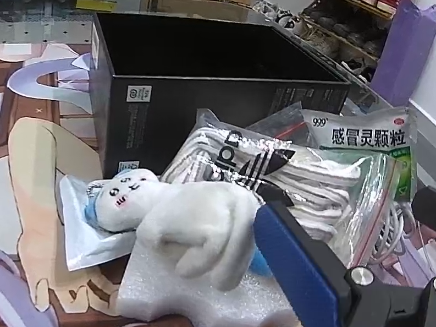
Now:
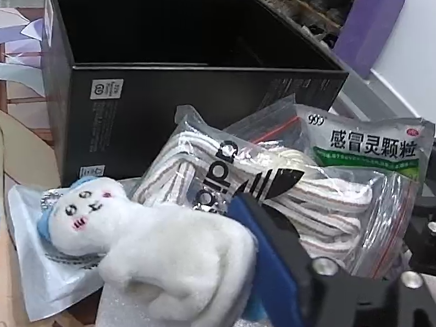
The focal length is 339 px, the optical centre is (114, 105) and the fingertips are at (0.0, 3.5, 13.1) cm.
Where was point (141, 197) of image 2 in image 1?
[167, 179]
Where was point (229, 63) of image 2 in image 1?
[242, 76]
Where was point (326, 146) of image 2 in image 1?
[329, 144]
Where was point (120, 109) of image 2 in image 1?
[150, 112]
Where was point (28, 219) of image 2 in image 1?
[75, 198]
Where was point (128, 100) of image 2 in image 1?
[158, 105]
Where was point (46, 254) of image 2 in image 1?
[89, 224]
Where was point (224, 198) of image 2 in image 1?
[231, 175]
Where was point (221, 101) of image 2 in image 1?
[236, 107]
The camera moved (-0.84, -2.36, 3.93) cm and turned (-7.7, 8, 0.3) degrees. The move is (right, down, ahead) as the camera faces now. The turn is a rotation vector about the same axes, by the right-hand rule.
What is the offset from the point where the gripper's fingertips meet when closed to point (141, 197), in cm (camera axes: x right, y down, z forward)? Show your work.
In image 1: (167, 179)
Lens distortion: small
With the camera's turn undone = (167, 179) rotated by (7.7, -8, -0.3) degrees = (119, 132)
Parallax in y = 132 - 197 = -65 px
Pixels from centre = 132 - 105 = 27 px
Depth = (focal length · move down - pixels from centre · move ahead) / parallax = (339 · (-2.36) - 27 · 3.93) / (-65) = (-800.04 - 106.11) / (-65) = -906.15 / (-65) = 13.9 cm
Right of the camera = (x - centre x) · depth / focal length = (141 - 114) · 13.9 / 339 = 1.1 cm
Down from the camera = (y - centre y) · depth / focal length = (197 - 105) · 13.9 / 339 = 3.8 cm
From the fingertips = (right, down, depth) - fingertips = (1.1, 3.8, 13.9) - (0.0, 3.5, 13.1) = (1.1, 0.3, 0.8) cm
Would closing now pinch that exact spot? maybe
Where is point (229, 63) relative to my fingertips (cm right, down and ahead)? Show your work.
In image 1: (242, 76)
Lens distortion: too large to triangulate
Depth by eye ≈ 28.9 cm
Right of the camera ≈ 10.3 cm
Down from the camera ≈ -3.8 cm
From the fingertips = (right, down, depth) - fingertips = (10.3, -3.8, 28.9) - (0.0, 3.5, 13.1) = (10.3, -7.3, 15.8) cm
Would closing now pinch that exact spot? no
